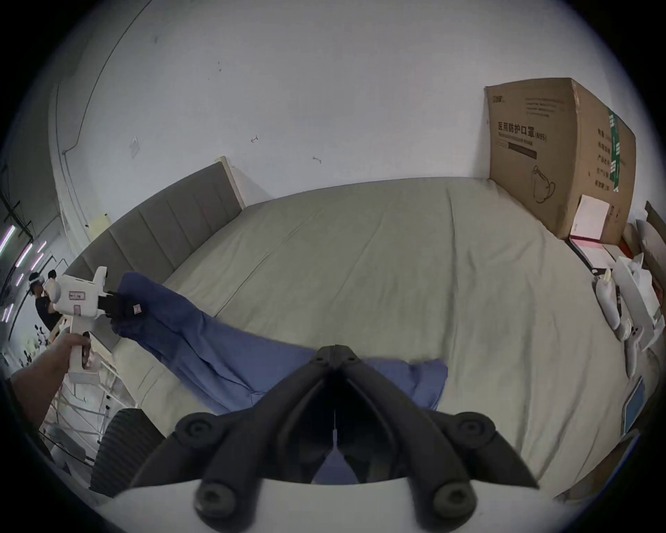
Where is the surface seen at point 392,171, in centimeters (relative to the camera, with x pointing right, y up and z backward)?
(30.4, 48.5, -89.7)

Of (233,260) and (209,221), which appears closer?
(233,260)

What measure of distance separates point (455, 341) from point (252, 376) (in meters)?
0.30

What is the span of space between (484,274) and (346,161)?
0.85m

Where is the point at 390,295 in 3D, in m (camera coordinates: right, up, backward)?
(0.104, -0.052, -0.346)

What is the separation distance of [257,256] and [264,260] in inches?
1.85

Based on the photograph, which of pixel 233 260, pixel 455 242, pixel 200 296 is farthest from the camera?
pixel 233 260

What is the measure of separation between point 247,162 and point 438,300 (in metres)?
1.22

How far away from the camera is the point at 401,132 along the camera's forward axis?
0.76 metres

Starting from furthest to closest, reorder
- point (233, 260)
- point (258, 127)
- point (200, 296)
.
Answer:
point (258, 127) → point (233, 260) → point (200, 296)

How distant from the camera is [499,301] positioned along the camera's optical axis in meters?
0.27

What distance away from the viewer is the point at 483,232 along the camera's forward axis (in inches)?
16.51

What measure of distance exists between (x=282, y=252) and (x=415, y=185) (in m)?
0.64

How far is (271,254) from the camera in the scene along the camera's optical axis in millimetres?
568

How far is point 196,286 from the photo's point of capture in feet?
1.78

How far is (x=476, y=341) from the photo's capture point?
230 millimetres

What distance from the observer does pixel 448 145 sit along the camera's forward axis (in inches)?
28.91

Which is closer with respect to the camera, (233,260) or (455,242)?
(455,242)

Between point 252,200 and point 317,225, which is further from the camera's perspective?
point 252,200

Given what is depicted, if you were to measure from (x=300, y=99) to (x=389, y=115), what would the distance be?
441 millimetres

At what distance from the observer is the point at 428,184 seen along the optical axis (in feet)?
2.50

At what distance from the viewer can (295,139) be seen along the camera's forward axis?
89.0cm

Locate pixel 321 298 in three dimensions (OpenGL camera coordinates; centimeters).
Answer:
(-2.3, -6.3, -38.1)
